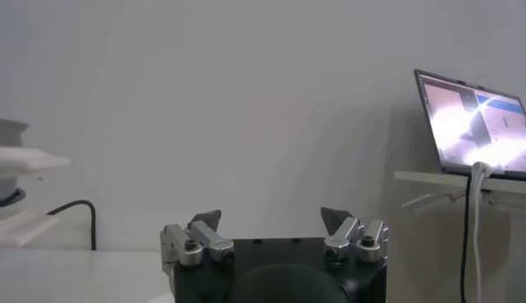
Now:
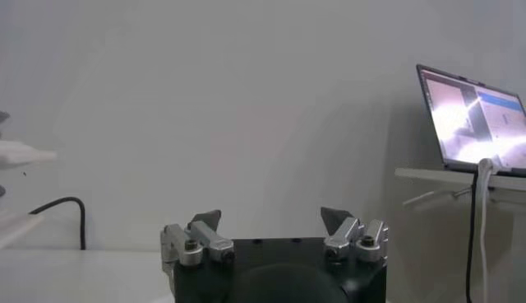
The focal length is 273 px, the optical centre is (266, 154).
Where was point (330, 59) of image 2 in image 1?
[329, 66]
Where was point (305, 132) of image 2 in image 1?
[305, 137]
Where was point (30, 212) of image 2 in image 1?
[48, 213]
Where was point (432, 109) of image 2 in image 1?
[430, 113]
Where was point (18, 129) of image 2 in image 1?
[34, 136]
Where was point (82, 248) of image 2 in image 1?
[93, 248]
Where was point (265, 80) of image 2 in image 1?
[265, 87]
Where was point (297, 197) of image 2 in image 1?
[298, 199]
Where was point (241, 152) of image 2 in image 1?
[243, 156]
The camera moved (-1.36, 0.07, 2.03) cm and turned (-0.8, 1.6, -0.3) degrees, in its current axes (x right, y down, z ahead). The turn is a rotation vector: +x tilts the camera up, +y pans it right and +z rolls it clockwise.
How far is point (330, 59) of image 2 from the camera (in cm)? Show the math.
In image 1: (329, 66)
Lens distortion: small
Corrected for the turn = (329, 66) rotated by (0.8, -1.6, 0.3) degrees = (322, 63)
Disparity in x = 322 - 330 = -8 px, too small to triangulate
Depth by eye ≈ 61.9 cm
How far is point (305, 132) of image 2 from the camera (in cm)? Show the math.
In image 1: (305, 137)
Lens distortion: small
Corrected for the turn = (305, 137) rotated by (0.8, -1.6, 0.3) degrees = (297, 133)
Disparity in x = 297 - 305 = -8 px, too small to triangulate
Depth by eye ≈ 61.3 cm
